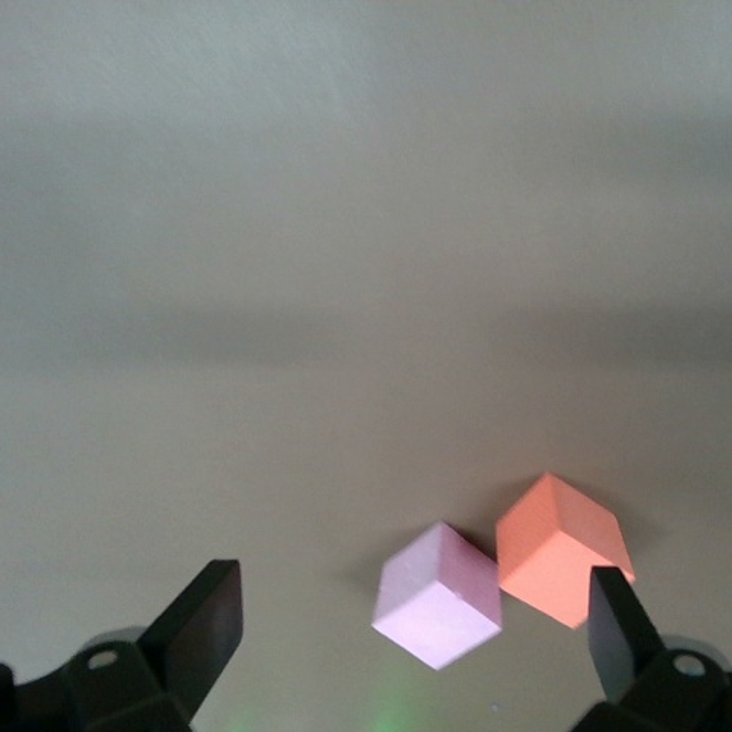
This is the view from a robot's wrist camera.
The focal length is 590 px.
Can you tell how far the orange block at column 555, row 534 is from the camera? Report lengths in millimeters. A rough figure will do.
356

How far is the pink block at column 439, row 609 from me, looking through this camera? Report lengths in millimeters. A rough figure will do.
386

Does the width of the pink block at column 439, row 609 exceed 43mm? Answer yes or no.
yes

